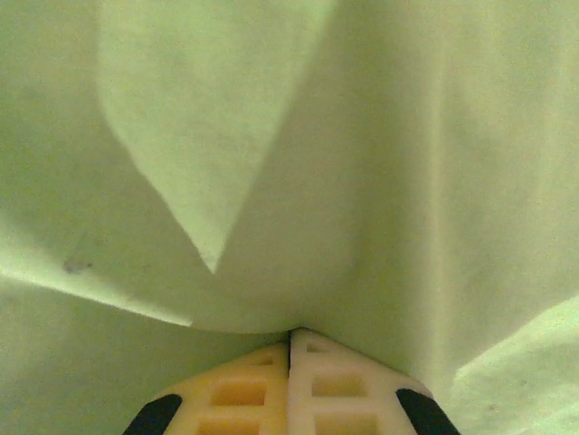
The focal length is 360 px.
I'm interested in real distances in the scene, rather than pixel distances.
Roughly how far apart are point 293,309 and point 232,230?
2.6 cm

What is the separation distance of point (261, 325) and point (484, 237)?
60mm

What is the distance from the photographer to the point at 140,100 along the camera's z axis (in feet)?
0.21

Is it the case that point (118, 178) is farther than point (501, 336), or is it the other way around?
point (501, 336)

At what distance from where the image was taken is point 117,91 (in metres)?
0.06

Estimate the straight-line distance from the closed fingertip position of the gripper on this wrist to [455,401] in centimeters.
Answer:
5.9

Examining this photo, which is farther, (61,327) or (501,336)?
(501,336)

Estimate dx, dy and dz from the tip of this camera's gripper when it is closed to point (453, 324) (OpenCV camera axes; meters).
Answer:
(0.044, -0.006, 0.001)

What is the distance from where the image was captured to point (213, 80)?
0.07 meters

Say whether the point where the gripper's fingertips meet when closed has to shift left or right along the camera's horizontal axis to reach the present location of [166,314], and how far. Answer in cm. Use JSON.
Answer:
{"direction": "left", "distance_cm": 2.8}

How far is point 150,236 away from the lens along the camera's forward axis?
2.90 inches

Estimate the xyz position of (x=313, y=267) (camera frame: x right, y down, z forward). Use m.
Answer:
(0.007, 0.012, 0.084)

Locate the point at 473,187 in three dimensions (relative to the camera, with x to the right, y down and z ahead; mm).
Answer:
(44, -7, 83)

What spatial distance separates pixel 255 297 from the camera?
0.278 ft

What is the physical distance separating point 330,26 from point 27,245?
71mm

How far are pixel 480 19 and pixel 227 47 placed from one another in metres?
0.05

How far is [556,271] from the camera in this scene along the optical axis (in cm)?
9.9

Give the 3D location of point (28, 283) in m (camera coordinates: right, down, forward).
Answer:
(-0.051, 0.013, 0.070)

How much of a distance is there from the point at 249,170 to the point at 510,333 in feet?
0.30

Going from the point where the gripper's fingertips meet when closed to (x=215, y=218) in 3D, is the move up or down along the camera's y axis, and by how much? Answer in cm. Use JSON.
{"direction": "up", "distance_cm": 3.5}

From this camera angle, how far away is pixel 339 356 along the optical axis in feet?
0.25

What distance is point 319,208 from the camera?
3.11 inches

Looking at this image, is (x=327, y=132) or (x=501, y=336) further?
(x=501, y=336)

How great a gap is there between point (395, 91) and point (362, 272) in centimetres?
4.1

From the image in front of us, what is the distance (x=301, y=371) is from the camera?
71 mm
